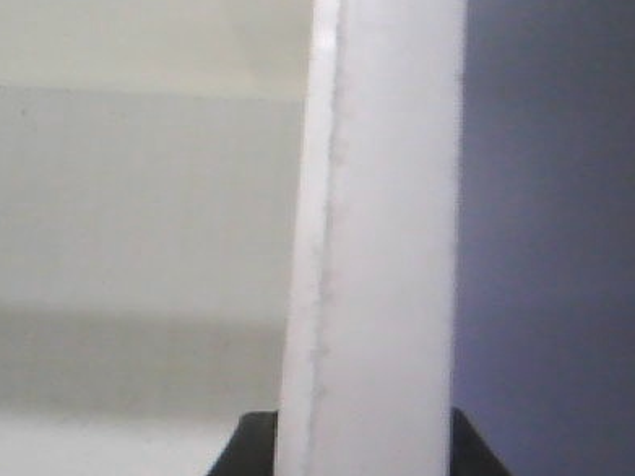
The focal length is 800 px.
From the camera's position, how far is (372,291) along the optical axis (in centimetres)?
8.5

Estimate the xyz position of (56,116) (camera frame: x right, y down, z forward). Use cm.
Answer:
(-10.0, -4.7, 31.4)

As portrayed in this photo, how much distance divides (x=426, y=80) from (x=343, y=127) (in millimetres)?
11

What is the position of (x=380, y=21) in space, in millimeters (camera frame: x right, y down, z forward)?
(7, -25, 93)

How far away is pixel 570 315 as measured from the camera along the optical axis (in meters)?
0.968

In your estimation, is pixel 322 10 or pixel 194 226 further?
pixel 194 226

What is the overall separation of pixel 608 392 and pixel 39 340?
2.642ft

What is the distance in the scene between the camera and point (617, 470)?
3.065ft

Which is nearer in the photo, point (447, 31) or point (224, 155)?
point (447, 31)

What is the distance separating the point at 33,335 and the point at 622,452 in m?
0.818

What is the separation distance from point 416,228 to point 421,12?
0.026m

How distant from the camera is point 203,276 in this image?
31.1cm

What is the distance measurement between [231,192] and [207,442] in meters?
0.098

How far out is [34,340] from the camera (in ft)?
0.987

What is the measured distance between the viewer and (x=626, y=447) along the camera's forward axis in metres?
0.938

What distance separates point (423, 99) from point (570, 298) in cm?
93.5

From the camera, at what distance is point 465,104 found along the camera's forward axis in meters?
1.015

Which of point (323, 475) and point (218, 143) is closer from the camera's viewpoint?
point (323, 475)

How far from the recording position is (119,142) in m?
0.309

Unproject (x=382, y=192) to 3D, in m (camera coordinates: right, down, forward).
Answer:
(0.007, -0.005, 0.088)

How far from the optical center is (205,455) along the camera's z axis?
0.310 m
